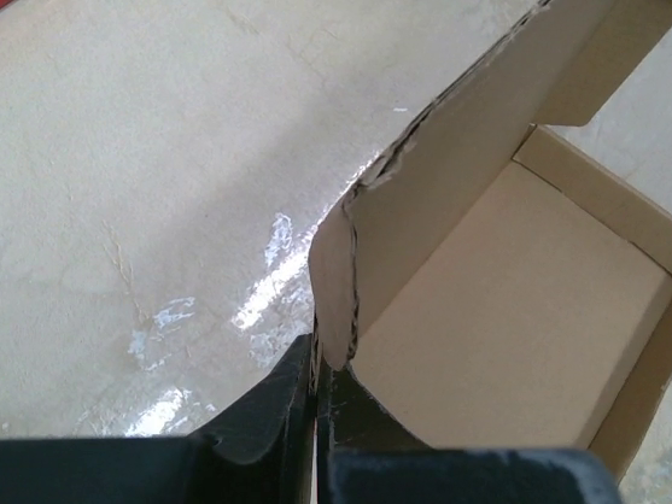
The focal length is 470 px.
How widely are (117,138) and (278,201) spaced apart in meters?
0.103

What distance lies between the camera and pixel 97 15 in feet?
0.976

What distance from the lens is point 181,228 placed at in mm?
280

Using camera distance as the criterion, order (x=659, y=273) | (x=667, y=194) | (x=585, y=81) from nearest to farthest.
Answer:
(x=585, y=81) < (x=659, y=273) < (x=667, y=194)

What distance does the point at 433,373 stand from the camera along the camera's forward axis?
0.849 ft

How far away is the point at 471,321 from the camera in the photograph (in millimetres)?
271

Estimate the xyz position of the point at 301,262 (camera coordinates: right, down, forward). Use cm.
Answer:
(-2.1, 0.6, 28.5)

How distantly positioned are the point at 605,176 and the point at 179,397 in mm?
279

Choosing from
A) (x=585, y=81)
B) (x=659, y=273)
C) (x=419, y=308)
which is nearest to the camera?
(x=585, y=81)

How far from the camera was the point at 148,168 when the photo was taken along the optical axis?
0.284m

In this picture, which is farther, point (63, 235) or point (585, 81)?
point (63, 235)

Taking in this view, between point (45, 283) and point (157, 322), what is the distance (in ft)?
0.214

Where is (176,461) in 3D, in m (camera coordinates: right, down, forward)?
(-0.011, 0.015, 0.032)

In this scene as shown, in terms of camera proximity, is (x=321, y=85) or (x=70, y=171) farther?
(x=321, y=85)

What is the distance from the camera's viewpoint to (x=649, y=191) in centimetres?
32.6

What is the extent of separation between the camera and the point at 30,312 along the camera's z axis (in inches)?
10.25

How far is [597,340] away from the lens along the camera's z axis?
276 mm

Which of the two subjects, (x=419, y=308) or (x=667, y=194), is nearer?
(x=419, y=308)

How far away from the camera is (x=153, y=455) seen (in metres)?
0.032

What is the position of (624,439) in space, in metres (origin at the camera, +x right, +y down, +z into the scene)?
(0.157, 0.102, 0.247)

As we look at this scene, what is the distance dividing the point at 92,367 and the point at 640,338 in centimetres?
32.1

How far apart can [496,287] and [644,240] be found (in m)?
0.102

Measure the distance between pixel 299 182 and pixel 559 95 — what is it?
0.498 ft
